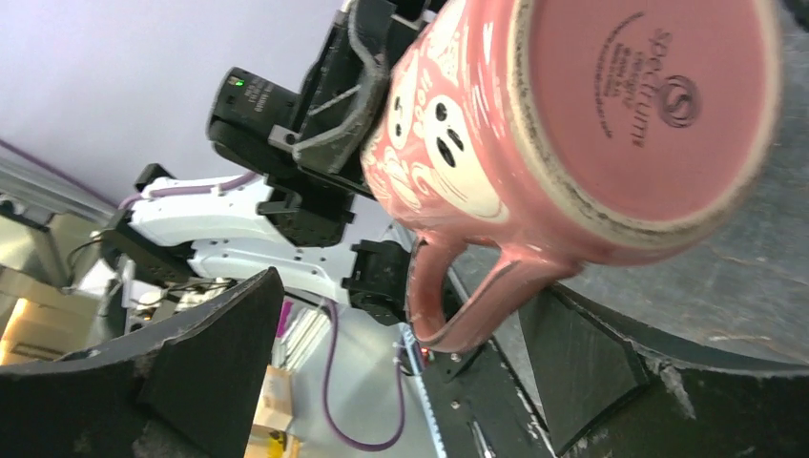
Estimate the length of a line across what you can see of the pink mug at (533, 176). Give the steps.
True size ~ 11.8 cm
Endpoints: (365, 176), (756, 176)
Size in the image = 756 - 365 = 391 px
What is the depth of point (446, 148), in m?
0.099
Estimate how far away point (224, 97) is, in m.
0.268
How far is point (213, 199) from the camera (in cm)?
39.5
